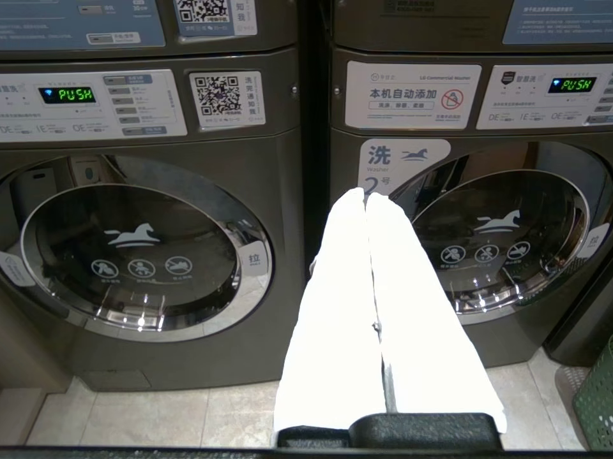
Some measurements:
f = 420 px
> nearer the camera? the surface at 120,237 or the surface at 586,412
surface at 120,237
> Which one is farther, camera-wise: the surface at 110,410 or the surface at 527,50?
surface at 110,410
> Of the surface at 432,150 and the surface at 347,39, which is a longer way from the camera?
surface at 432,150
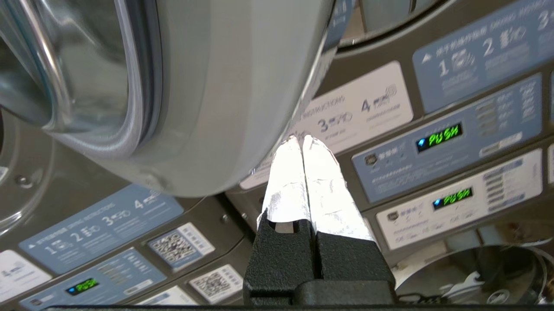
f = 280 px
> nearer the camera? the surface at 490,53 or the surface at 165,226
surface at 490,53
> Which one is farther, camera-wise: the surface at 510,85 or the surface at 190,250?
surface at 190,250
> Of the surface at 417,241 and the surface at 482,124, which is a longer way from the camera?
surface at 417,241
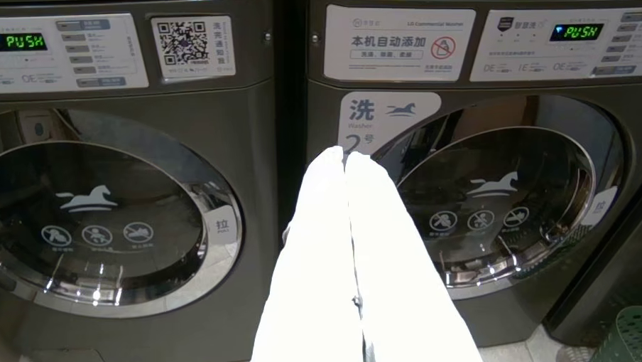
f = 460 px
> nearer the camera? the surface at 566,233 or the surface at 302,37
surface at 302,37
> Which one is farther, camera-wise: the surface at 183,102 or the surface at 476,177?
surface at 476,177
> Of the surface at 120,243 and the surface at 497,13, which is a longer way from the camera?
surface at 120,243
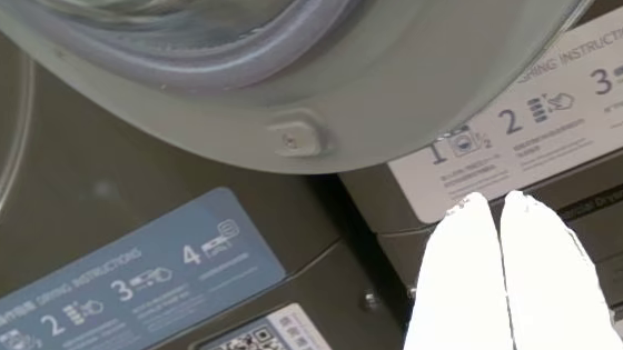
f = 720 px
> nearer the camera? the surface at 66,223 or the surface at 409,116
surface at 409,116
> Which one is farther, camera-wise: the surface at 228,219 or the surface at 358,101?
surface at 228,219
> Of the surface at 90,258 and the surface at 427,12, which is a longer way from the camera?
surface at 90,258
